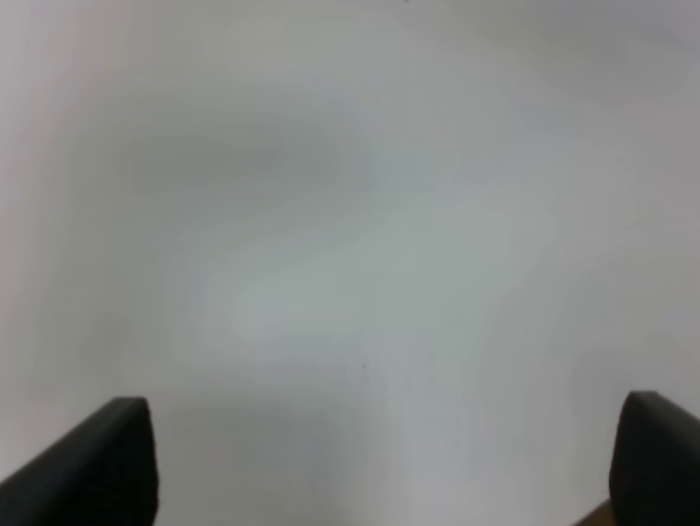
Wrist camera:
> Does the camera see the point at (x=268, y=195) at a greater distance than the point at (x=623, y=494)? Write 1 for yes and 0 for no.
1
> Let me check the distance from the point at (x=411, y=447) to the point at (x=222, y=358). (Unit: centimetres)
about 10.0 centimetres
> Distance of the point at (x=446, y=417) from camera < 20 centimetres? Write 1 for yes and 0 for no.
0
> Compute the depth of the point at (x=411, y=447) in camera coordinates. (Unit: centimetres)
about 33.5 centimetres
> is the camera less than 20 centimetres away from the point at (x=222, y=358)
Write 1 for yes and 0 for no.
0
